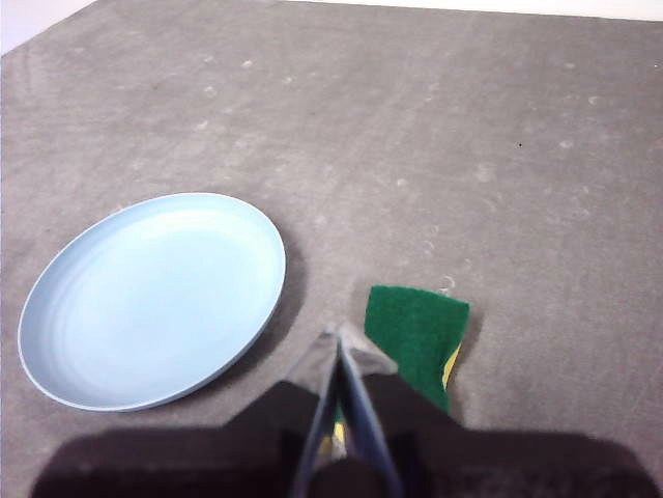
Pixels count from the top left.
How much is the distance from the spot at [343, 176] to the sponge located at [416, 332], in meters? Answer in JSON. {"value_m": 0.206}
Distance of the sponge located at [416, 332] from the lens, in meters? Answer in JSON. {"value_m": 0.290}
In three-dimensional space, how far apart are the spot at [218, 31] and the spot at [32, 395], in meters? Answer in JSON. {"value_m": 0.571}
What's the camera depth reading for the spot at [218, 31], in meters? Answer in JSON. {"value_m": 0.706}
What's the depth to the spot at [65, 266], in meters? Answer in JSON. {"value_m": 0.380}
depth check: the spot at [332, 402] beyond the spot at [32, 395]? Answer in JSON. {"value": false}
